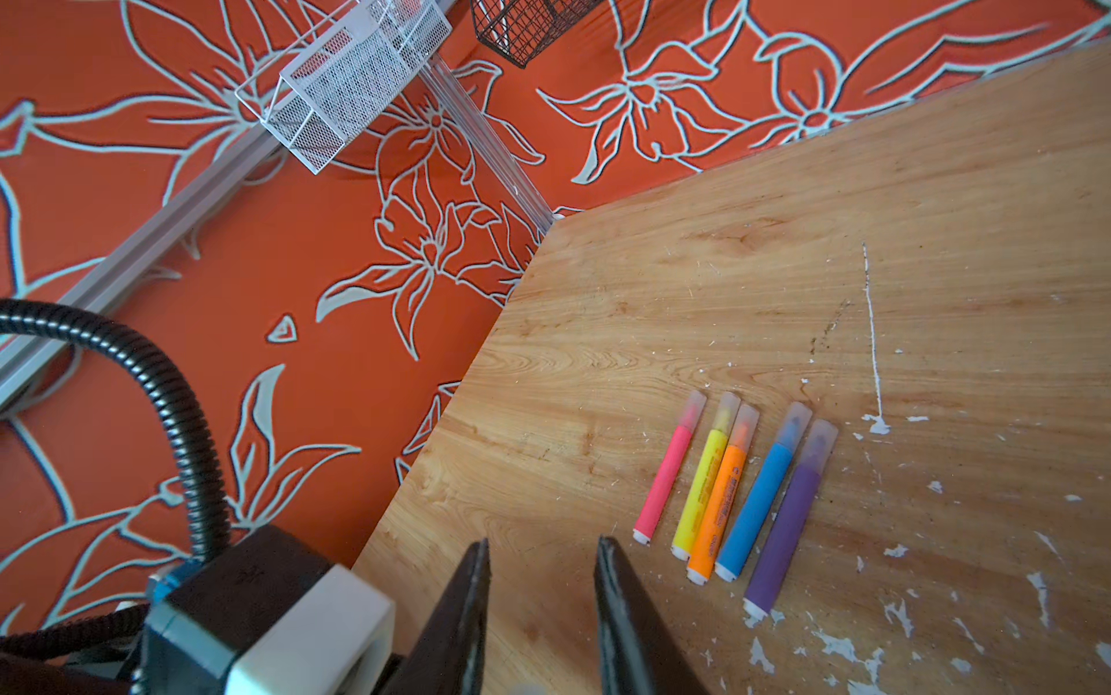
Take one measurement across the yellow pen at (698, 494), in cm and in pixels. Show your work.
Physical size: about 13.4 cm
Opposite edges: (678, 558), (732, 393)
Size in the image = sqrt((732 - 678)^2 + (558 - 393)^2) = 174 px
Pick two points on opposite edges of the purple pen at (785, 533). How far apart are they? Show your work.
Physical size: about 13.4 cm
Opposite edges: (753, 616), (828, 422)
Size in the image = sqrt((828 - 753)^2 + (616 - 422)^2) = 208 px
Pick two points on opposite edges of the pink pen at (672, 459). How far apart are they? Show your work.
Physical size: about 13.3 cm
Opposite edges: (638, 541), (701, 393)
Size in the image = sqrt((701 - 638)^2 + (541 - 393)^2) = 161 px
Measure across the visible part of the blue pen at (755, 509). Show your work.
Physical size: about 13.4 cm
Opposite edges: (722, 578), (805, 406)
Size in the image = sqrt((805 - 722)^2 + (578 - 406)^2) = 191 px
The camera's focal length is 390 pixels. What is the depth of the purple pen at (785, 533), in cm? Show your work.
Distance = focal length * physical size / size in the image = 390 * 13.4 / 208 = 25.1 cm
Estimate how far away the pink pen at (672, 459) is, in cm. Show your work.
Distance = focal length * physical size / size in the image = 390 * 13.3 / 161 = 32.2 cm
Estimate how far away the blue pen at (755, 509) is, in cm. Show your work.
Distance = focal length * physical size / size in the image = 390 * 13.4 / 191 = 27.4 cm
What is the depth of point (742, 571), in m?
0.269
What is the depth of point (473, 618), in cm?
7.2
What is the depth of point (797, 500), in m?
0.264
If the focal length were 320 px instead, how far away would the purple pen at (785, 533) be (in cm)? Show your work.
Distance = focal length * physical size / size in the image = 320 * 13.4 / 208 = 20.6 cm
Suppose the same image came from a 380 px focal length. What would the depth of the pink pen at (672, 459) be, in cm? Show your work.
Distance = focal length * physical size / size in the image = 380 * 13.3 / 161 = 31.4 cm
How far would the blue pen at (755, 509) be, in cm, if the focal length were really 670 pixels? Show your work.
Distance = focal length * physical size / size in the image = 670 * 13.4 / 191 = 47.0 cm
